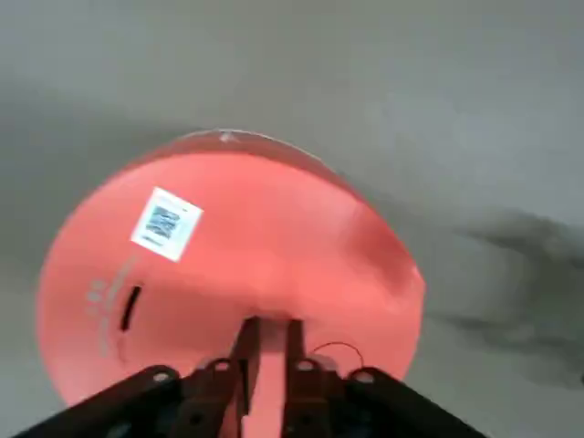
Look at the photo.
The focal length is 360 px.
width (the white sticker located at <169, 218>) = 2.2 cm
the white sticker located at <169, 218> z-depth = 14.4 cm
